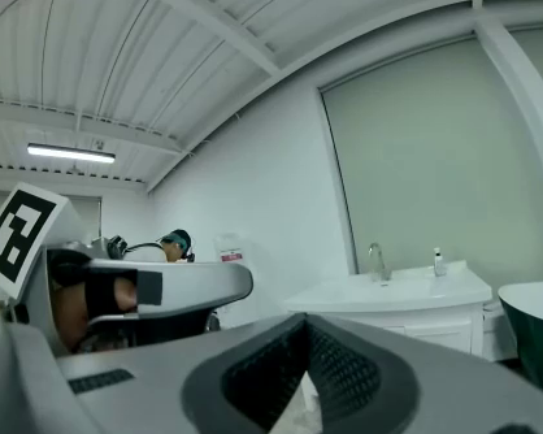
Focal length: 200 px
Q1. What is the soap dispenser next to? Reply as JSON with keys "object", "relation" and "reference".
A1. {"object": "soap dispenser", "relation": "next to", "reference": "faucet"}

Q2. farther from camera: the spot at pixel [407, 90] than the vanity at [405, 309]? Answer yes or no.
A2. yes

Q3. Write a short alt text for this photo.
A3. A gripper's wide-angle view of a white bathroom area with a sink, while another person works in the background.

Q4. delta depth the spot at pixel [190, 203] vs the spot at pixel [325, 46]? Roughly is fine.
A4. 56 in

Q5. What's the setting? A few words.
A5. Indoor bathroom-like room with white walls

